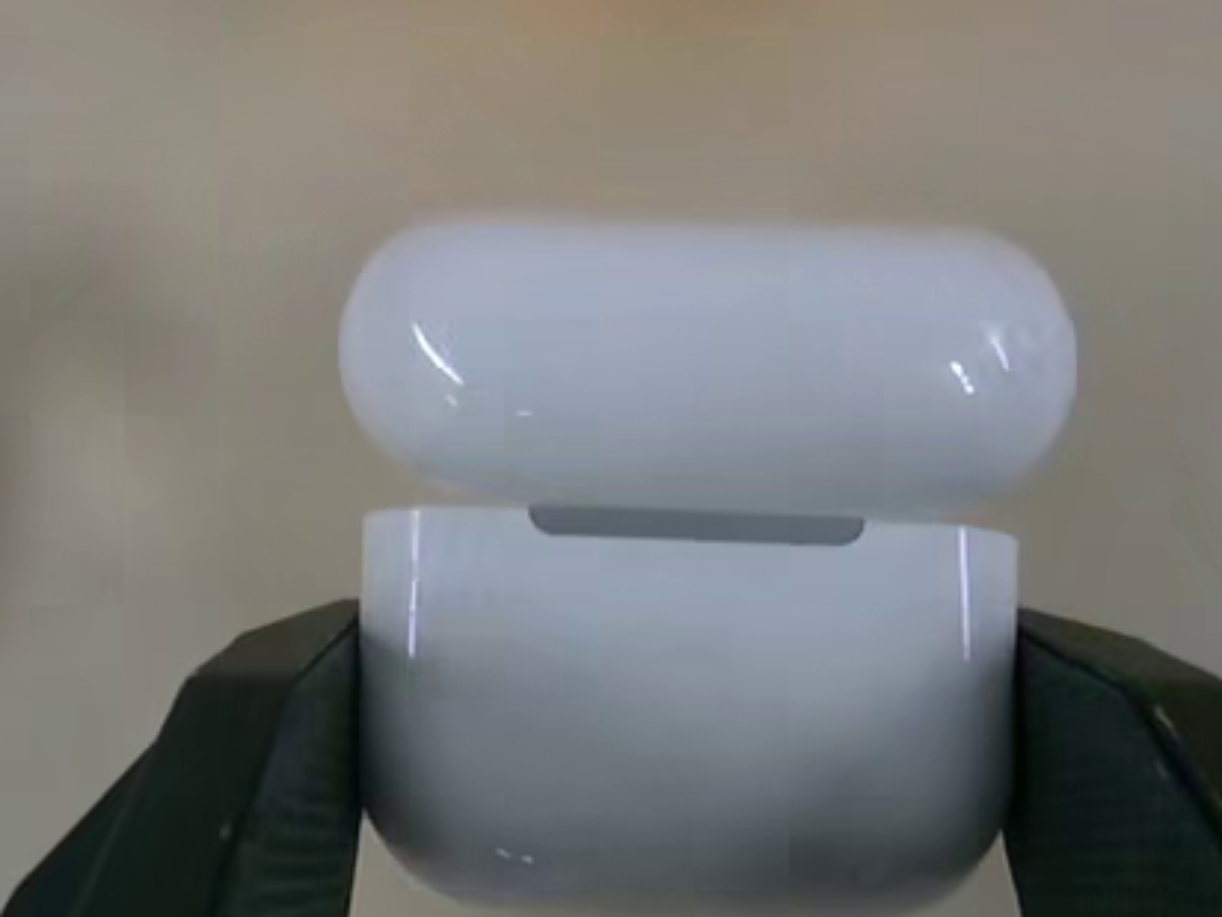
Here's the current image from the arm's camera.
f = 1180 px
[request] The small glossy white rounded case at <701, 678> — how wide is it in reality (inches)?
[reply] 1.9in
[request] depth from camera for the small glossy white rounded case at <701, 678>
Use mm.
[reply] 82mm
